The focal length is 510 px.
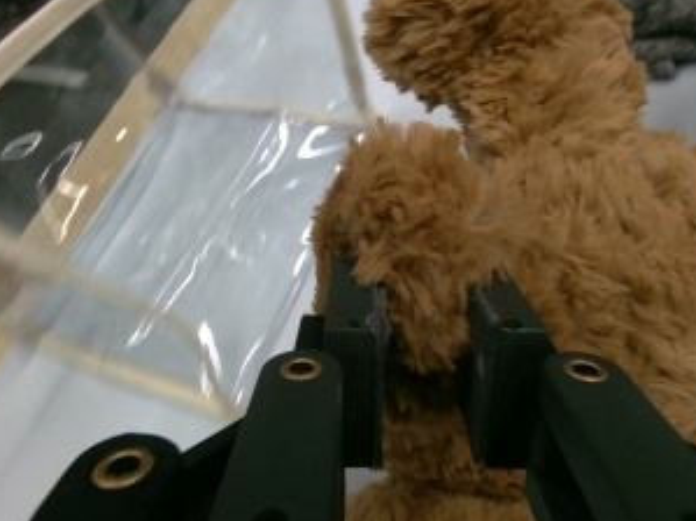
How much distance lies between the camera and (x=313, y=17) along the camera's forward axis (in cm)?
49.6

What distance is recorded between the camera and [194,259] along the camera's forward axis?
0.383 m

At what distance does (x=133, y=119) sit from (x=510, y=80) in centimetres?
40.7

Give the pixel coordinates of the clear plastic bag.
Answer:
(110, 208)

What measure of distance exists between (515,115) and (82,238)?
0.375 metres

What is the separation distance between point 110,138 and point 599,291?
1.540ft

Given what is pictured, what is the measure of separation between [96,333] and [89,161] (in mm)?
182

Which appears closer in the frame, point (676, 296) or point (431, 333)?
point (431, 333)

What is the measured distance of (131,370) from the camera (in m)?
0.351

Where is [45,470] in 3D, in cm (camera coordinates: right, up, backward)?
(-19.3, -13.5, -33.1)

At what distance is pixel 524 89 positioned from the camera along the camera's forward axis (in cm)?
17.5

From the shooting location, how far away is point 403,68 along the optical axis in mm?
188

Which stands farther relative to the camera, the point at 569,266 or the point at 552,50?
the point at 552,50

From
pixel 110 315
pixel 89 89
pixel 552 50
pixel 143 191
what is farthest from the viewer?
pixel 89 89

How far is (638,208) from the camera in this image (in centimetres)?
14.8

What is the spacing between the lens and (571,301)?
125 mm

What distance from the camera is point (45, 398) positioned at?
0.357m

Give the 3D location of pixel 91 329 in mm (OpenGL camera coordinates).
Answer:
(-187, -50, -377)
